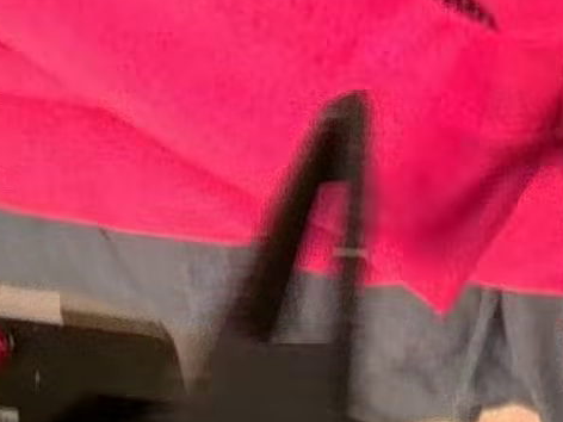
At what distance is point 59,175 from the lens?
196mm

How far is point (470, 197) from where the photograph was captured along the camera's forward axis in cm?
15.2

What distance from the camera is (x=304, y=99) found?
16.0 centimetres

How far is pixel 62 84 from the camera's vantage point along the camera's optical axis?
0.578ft

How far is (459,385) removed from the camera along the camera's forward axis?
209mm

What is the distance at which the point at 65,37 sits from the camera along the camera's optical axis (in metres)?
0.167

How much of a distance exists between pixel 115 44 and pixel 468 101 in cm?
7.5

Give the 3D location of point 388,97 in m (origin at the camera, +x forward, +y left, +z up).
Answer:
(0.155, -0.022, 0.023)

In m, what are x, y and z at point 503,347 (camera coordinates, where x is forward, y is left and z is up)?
(0.201, -0.059, -0.036)

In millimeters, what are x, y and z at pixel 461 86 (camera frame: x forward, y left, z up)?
(149, -36, 25)

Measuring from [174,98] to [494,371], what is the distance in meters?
0.112

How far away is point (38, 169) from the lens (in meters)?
0.196

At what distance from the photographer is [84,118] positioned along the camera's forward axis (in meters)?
0.190

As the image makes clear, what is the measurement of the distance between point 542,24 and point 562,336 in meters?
0.090

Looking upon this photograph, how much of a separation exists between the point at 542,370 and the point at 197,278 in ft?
0.307

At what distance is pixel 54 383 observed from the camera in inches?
24.62
